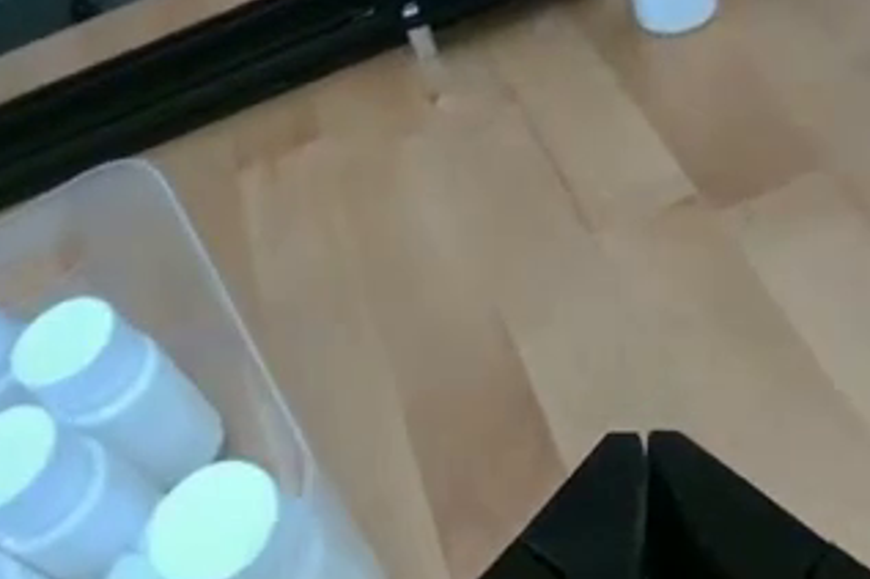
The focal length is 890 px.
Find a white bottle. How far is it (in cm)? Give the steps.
Pixel: (97, 369)
Edges: (90, 432), (159, 344)
Apparent span = √((159 - 90)² + (432 - 344)²) = 112 px
Actual span ≈ 3.7 cm
Distance from the camera = focal length · actual span / apparent span = 890 · 3.7 / 112 = 29.4 cm
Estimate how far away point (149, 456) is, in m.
0.30
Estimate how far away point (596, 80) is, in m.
0.42
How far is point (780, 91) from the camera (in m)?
0.39
